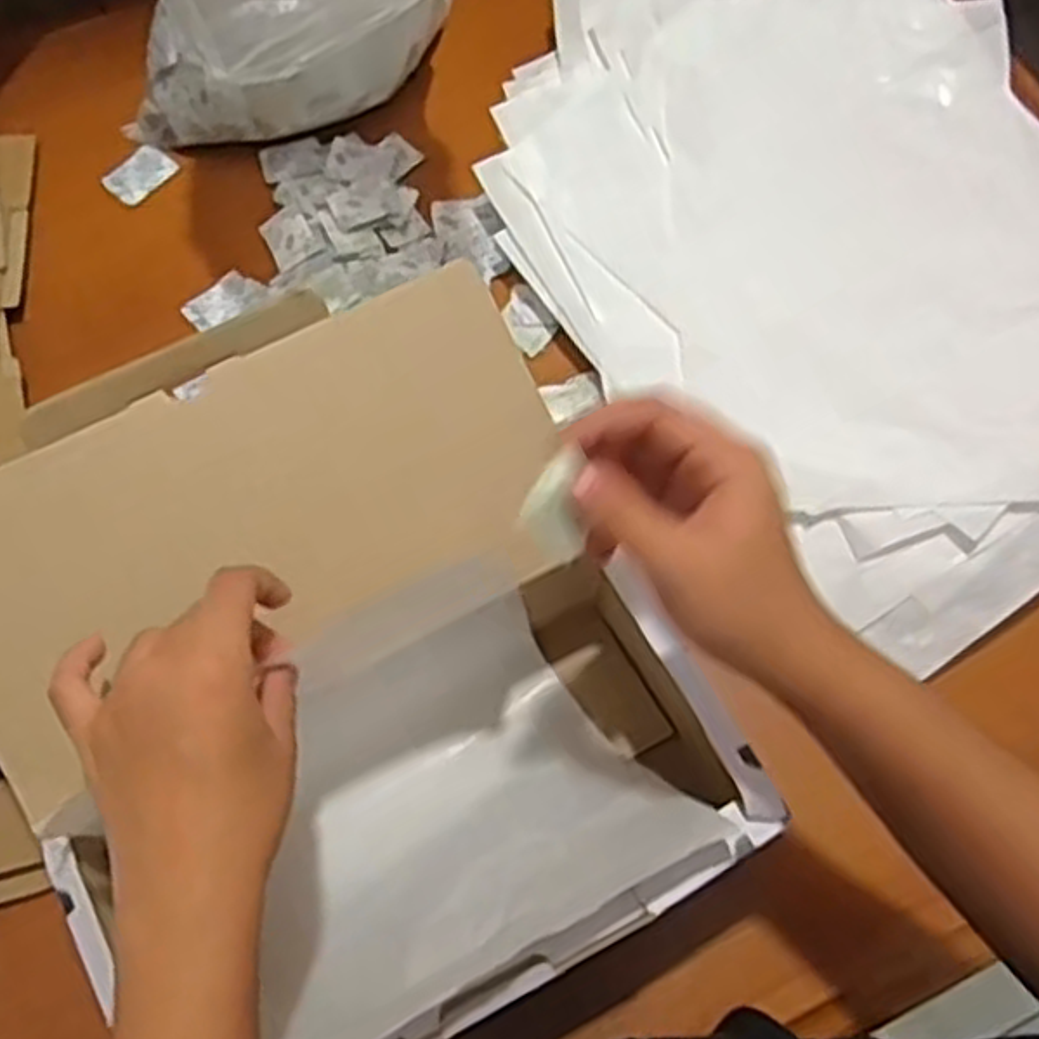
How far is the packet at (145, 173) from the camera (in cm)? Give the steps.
Endpoints: (114, 197), (166, 153)
Actual span ~ 4.3 cm
Span in pixels = sqrt((166 - 114)**2 + (197 - 153)**2) = 68 px
Focal length ~ 1100 px
Depth = focal length * actual span / span in pixels = 1100 * 4.3 / 68 = 69.6 cm
